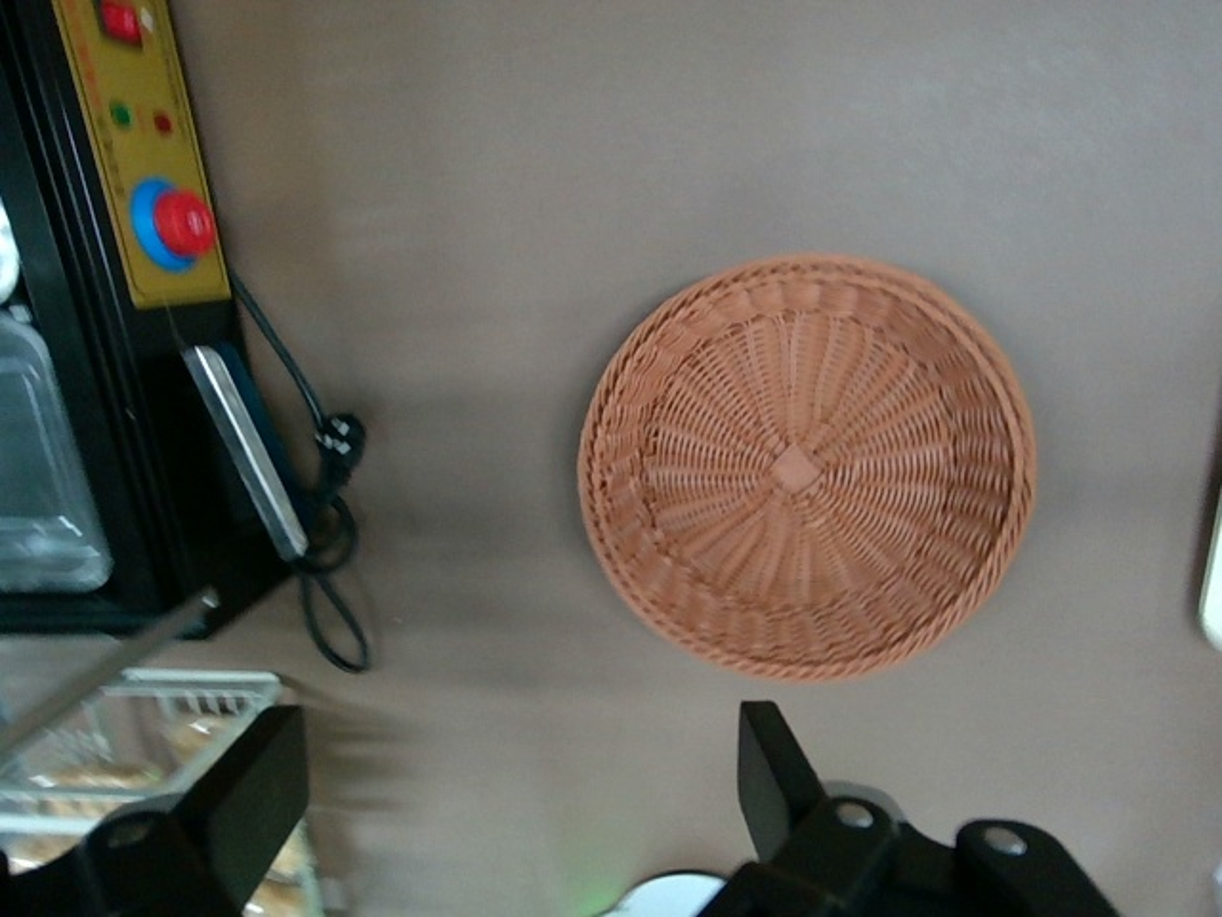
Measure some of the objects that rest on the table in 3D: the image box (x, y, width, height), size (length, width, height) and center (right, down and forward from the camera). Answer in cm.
1. round wicker basket: [579, 254, 456, 426], [28.3, 28.2, 5.6], [12.6, 0.9, 51.3] cm

